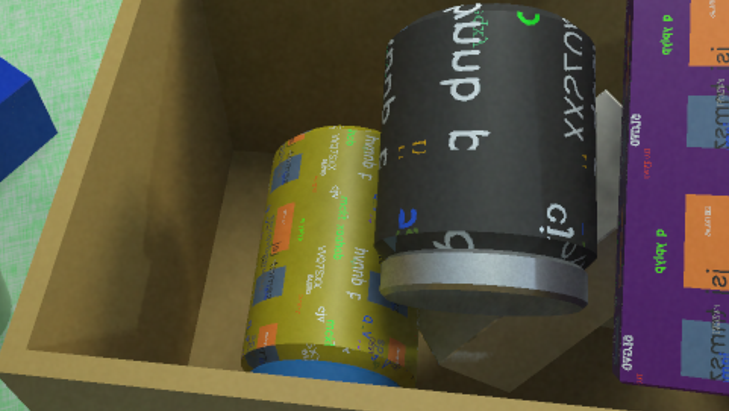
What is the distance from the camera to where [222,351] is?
0.504 meters

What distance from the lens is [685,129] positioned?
0.289 meters

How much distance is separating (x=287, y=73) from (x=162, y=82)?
0.403 ft

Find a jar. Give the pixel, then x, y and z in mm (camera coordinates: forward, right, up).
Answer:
(488,163), at (307, 44, 15)

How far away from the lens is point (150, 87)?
38.4 centimetres

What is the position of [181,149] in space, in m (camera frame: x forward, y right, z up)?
(0.446, -0.099, 0.030)

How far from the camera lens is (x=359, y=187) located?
0.377 meters

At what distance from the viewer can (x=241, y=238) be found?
0.546 m

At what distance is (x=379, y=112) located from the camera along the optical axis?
21.18 inches

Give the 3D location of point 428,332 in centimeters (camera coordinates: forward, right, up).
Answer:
(41.0, 3.0, -6.1)

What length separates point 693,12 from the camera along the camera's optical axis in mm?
294

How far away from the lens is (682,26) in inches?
11.59
